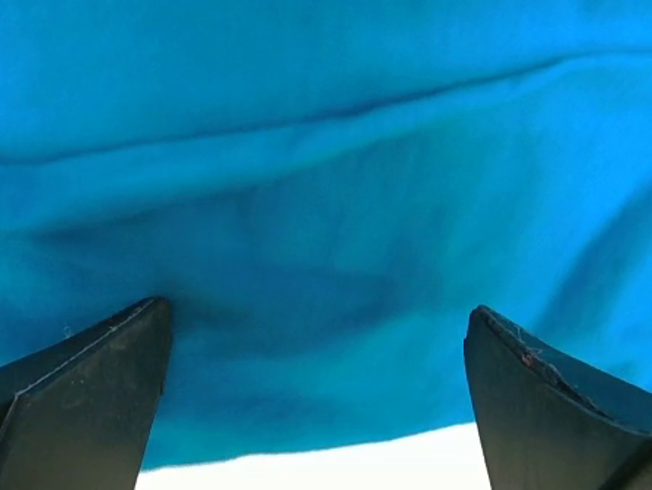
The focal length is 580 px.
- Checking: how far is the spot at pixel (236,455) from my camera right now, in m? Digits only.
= 0.183
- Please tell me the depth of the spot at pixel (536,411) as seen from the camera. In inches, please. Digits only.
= 3.7
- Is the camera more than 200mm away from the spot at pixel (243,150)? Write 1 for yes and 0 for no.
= 0
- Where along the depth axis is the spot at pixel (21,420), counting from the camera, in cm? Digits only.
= 8.1
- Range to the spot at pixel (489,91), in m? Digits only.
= 0.146
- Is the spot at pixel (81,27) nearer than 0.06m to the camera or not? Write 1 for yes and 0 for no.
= 0
